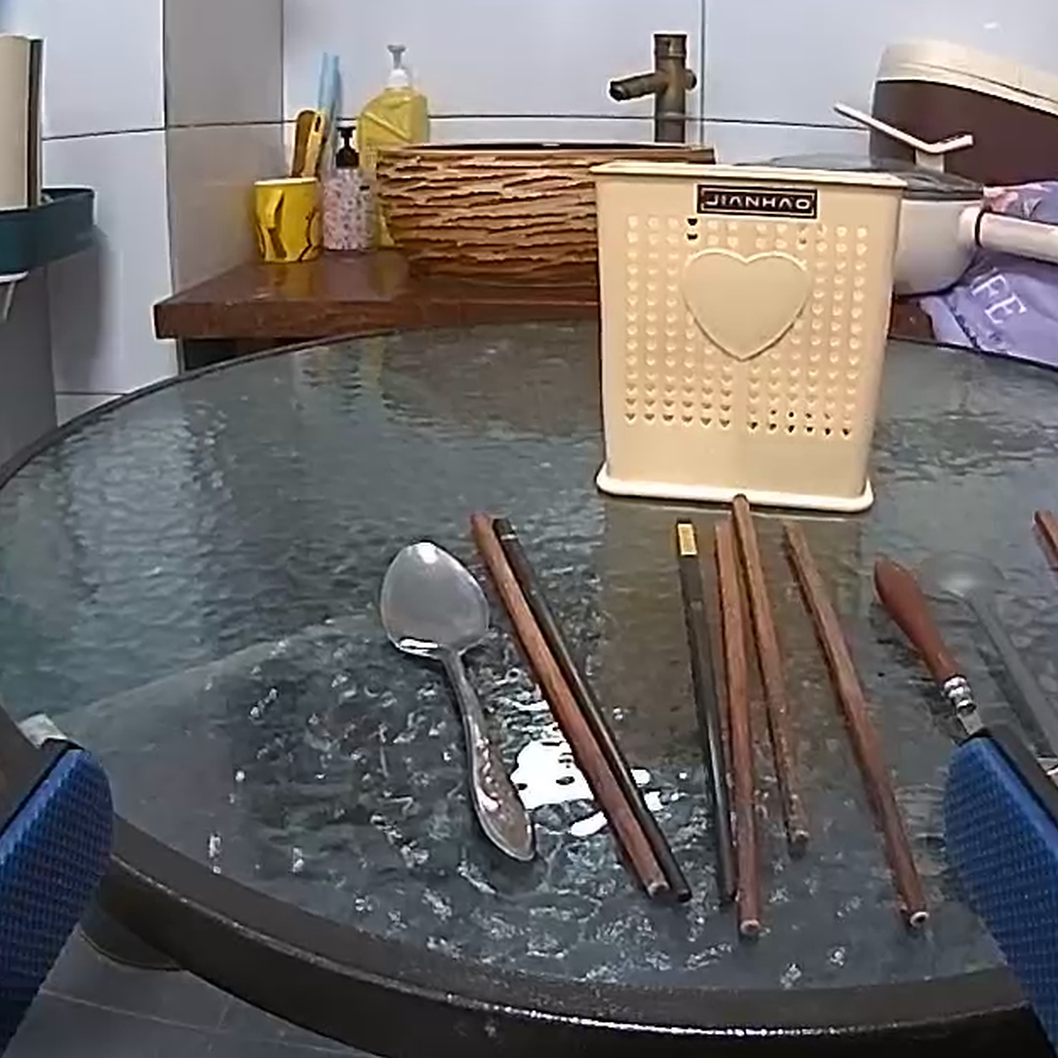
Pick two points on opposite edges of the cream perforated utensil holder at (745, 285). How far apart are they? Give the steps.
Real size ≈ 13.0 cm
Opposite edges: (602, 325), (885, 345)
Apparent size = √((885 − 602)² + (345 − 325)²) = 284 px
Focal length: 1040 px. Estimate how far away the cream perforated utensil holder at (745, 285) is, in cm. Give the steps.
Depth = focal length × real size / apparent size = 1040 × 13.0 / 284 = 47.6 cm
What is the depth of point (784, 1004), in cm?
19.5
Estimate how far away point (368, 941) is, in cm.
21.8
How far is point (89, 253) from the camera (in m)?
1.083
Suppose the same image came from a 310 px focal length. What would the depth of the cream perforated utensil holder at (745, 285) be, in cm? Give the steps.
Depth = focal length × real size / apparent size = 310 × 13.0 / 284 = 14.2 cm
